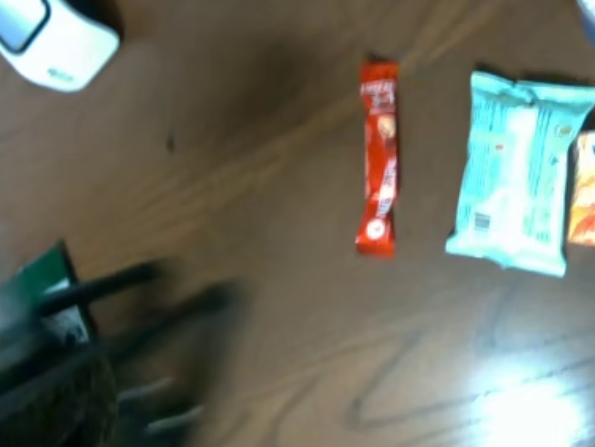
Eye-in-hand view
3D distance between the surface at (332, 280) and the surface at (426, 187) (cm) ... 11.7
the surface at (490, 168) z-depth (cm) ... 34.7
the surface at (426, 187)/the surface at (575, 174) farther from lens ... surface at (426, 187)
the surface at (286, 187) ↔ the surface at (538, 152) distance (cm) ... 21.8
camera depth of the surface at (538, 152) (cm) ... 32.7
the surface at (286, 187) camera range (cm) ... 46.0
